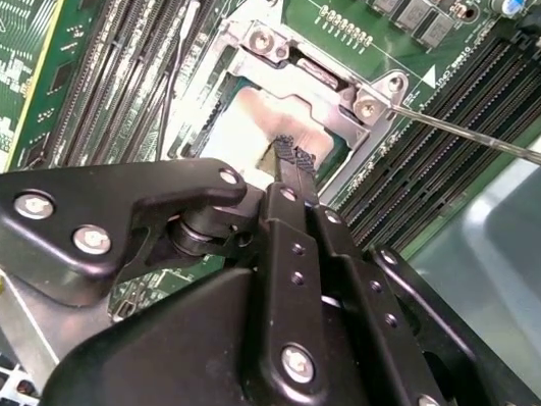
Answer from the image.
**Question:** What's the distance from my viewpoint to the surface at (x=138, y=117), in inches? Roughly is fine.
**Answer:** Approximately 6 inches.

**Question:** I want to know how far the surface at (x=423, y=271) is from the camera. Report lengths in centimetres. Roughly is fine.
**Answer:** 19 centimetres, roughly.

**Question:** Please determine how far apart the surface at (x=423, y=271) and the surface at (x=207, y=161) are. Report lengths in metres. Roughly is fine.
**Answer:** Roughly 0.12 metres.

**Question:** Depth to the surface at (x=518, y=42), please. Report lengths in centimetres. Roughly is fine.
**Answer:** Maybe 13 centimetres.

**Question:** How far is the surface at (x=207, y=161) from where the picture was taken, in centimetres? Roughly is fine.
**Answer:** Close to 11 centimetres.

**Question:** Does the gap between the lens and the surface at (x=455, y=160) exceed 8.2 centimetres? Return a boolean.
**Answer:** True

